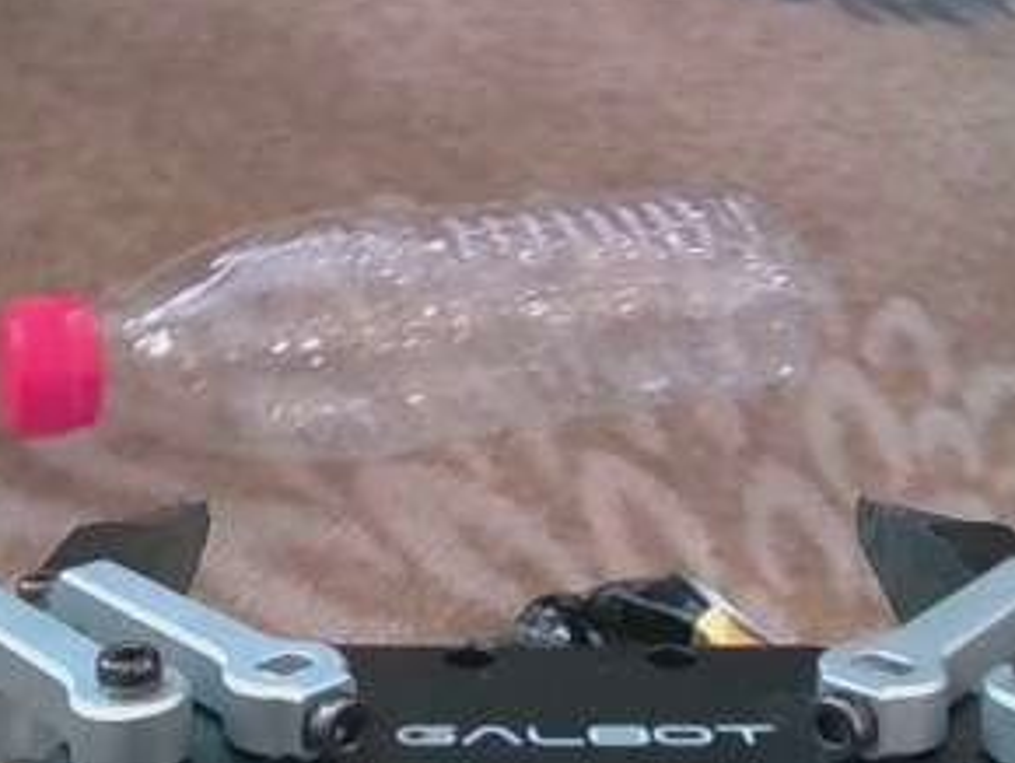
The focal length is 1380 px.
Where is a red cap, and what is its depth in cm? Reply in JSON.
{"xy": [47, 334], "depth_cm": 30.9}
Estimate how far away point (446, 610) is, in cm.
33.2
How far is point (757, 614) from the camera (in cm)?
36.1
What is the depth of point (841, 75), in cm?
64.0
